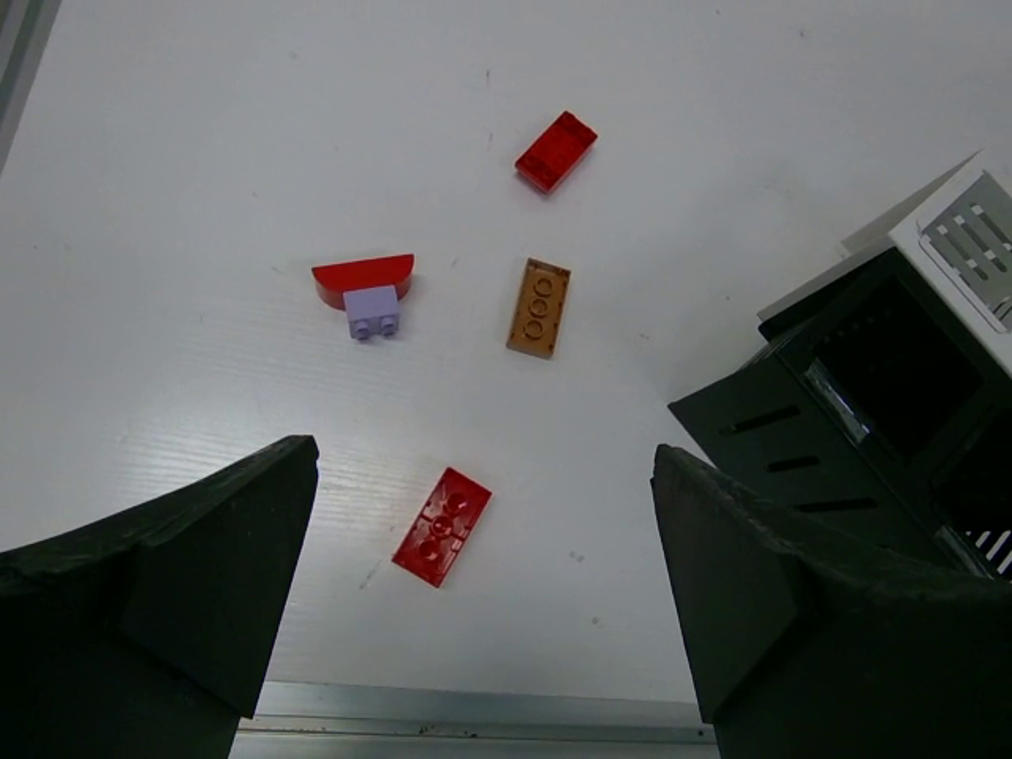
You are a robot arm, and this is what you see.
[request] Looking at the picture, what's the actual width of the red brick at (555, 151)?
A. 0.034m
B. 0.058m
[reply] A
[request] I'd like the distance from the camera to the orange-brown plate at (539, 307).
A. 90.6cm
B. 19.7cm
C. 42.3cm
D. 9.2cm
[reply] C
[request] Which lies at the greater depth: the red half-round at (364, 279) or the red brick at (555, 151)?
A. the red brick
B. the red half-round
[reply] A
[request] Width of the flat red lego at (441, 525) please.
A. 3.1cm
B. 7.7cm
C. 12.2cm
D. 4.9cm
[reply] A
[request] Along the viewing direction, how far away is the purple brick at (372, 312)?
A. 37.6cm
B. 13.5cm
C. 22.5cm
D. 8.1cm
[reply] A
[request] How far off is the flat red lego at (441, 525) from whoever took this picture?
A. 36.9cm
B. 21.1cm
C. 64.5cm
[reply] A
